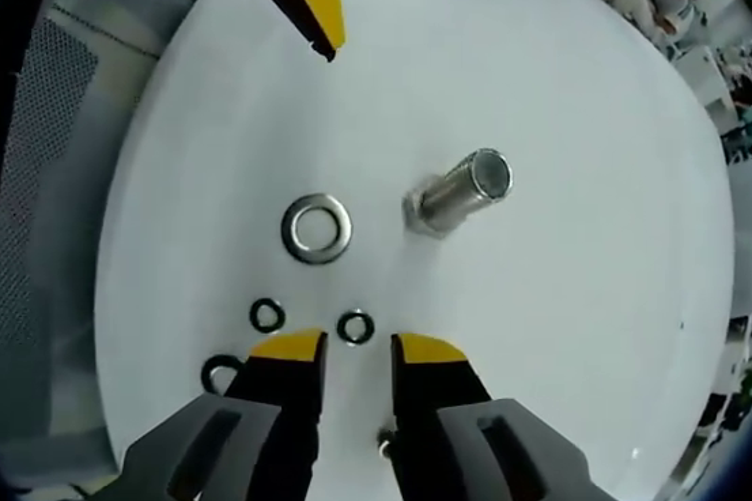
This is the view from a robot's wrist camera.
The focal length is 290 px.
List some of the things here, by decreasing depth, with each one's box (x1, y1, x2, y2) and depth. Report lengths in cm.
silver metal washer: [281, 193, 352, 265]; 14.7 cm
small black ring: [200, 354, 243, 395]; 12.9 cm
silver metal bolt: [404, 148, 513, 238]; 8.5 cm

